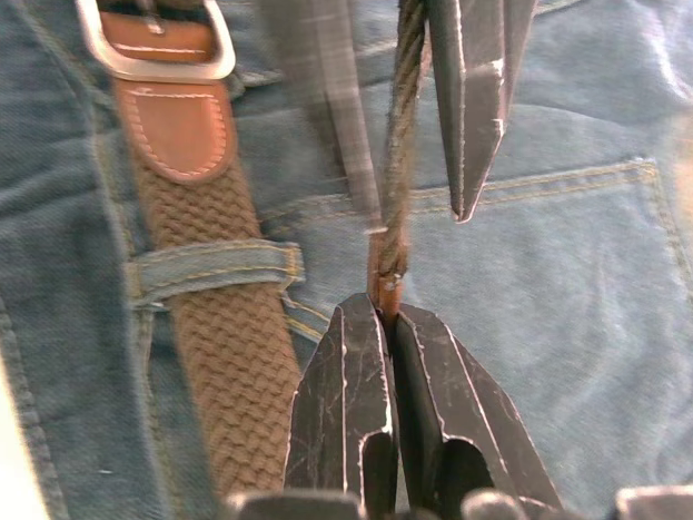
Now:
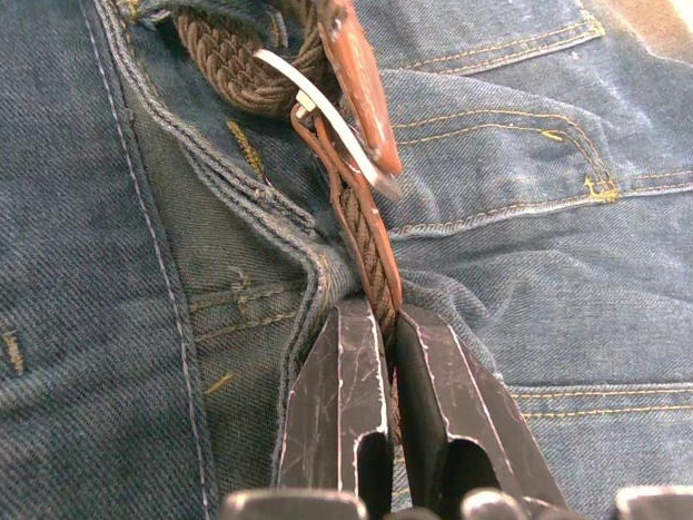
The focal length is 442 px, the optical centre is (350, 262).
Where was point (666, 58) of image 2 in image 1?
out of view
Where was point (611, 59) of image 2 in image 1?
out of view
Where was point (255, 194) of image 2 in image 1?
moved
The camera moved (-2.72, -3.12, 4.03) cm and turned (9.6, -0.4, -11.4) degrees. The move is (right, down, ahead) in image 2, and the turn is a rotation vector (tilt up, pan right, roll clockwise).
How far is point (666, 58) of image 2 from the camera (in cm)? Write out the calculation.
Match in image 1: out of view, so can't triangulate
Estimated depth ≈ 22.4 cm
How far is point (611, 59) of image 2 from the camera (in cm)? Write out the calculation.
Match in image 1: out of view, so can't triangulate
Estimated depth ≈ 21.7 cm
